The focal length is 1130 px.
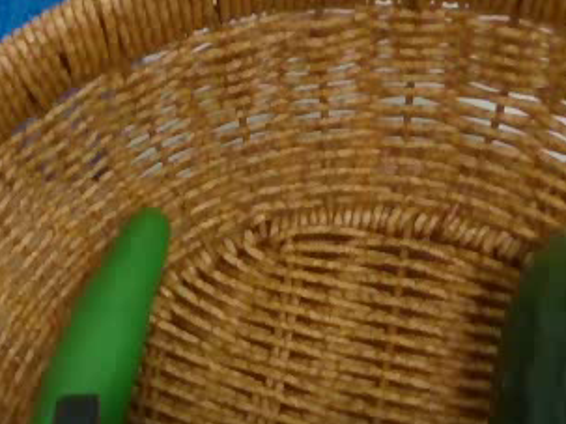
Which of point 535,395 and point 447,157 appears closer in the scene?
point 535,395

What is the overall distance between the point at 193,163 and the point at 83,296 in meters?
0.046

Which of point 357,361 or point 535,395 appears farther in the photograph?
point 357,361

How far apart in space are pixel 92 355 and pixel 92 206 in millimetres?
43

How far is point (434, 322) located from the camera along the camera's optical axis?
0.297 m

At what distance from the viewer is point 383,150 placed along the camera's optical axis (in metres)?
0.306

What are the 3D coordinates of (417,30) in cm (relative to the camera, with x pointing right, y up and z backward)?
(3.3, 4.4, -28.9)

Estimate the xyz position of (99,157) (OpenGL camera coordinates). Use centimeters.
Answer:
(-4.8, 1.5, -29.7)

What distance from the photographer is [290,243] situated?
309 mm

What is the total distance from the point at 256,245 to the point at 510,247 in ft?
0.216

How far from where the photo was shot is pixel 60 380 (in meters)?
0.278

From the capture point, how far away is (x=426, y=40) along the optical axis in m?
0.290

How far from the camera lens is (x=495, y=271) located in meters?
0.301

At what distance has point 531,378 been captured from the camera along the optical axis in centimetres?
25.6

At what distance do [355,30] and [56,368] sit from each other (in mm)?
114

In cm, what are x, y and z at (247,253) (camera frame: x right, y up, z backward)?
(-1.0, -1.1, -30.9)

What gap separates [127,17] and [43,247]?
0.066 meters

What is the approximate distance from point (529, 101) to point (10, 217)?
135mm

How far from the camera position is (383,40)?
29.1 centimetres

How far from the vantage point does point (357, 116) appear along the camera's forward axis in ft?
0.992
